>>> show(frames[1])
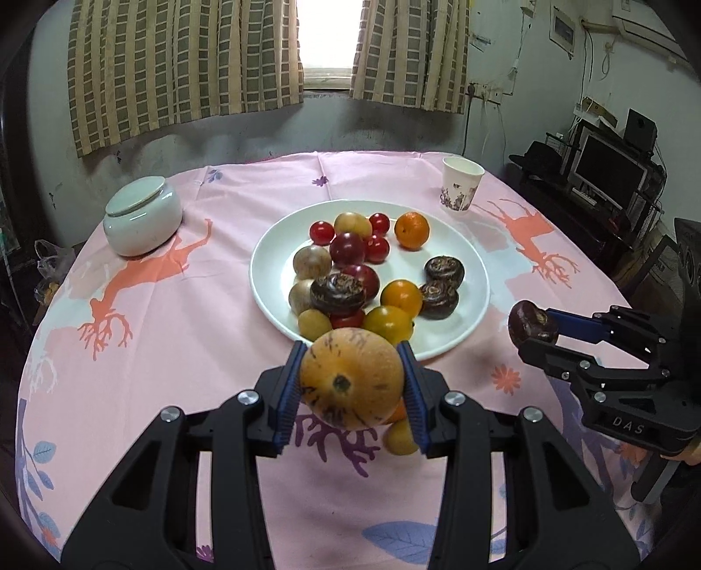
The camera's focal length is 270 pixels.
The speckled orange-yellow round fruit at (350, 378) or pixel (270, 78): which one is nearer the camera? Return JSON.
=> {"result": "speckled orange-yellow round fruit at (350, 378)"}
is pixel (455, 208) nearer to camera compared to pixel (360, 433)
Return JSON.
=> {"result": false}
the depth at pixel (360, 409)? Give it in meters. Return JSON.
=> {"result_m": 0.089}
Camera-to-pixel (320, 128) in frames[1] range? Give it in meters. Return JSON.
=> {"result_m": 0.905}
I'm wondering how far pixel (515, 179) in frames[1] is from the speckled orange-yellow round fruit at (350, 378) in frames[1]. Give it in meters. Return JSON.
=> {"result_m": 1.492}
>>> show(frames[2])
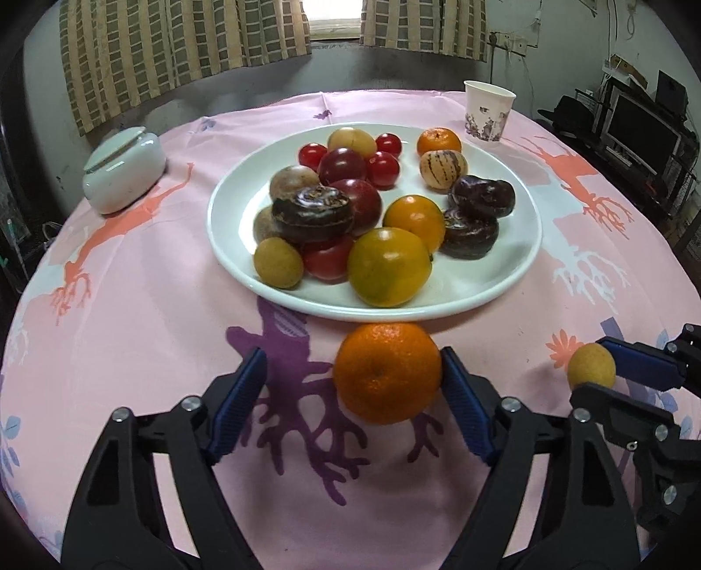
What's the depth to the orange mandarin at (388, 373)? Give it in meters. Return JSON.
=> {"result_m": 0.096}
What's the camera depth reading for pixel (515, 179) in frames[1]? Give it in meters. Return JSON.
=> {"result_m": 1.165}
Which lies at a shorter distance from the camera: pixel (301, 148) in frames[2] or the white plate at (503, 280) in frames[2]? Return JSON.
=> {"result": "white plate at (503, 280) in frames[2]"}
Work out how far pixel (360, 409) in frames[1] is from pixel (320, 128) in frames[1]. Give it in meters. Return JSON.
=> {"result_m": 1.028}
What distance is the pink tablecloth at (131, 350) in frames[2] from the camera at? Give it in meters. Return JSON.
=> {"result_m": 0.135}
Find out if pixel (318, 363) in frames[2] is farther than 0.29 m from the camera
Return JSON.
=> {"result": false}
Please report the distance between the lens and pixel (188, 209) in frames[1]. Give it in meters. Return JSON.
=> {"result_m": 0.386}
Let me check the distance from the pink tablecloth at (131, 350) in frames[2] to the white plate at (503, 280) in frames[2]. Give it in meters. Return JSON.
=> {"result_m": 0.232}
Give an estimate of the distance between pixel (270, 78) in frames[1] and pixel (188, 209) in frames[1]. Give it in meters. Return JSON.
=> {"result_m": 0.570}
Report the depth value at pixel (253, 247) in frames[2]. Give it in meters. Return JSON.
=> {"result_m": 0.173}
